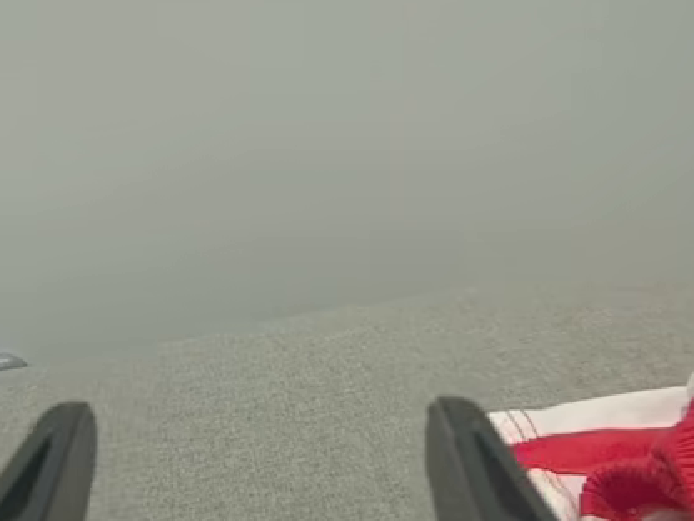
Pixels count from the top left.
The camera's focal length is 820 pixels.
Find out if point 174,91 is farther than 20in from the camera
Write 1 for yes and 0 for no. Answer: 1
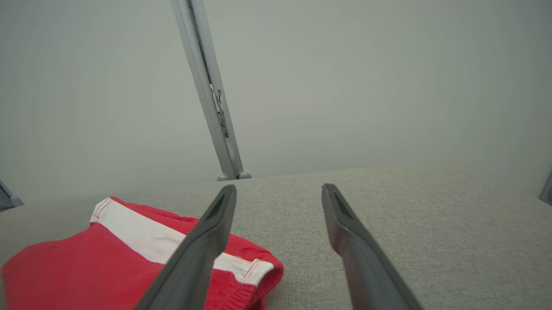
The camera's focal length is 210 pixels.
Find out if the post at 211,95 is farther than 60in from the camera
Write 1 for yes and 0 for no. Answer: 0
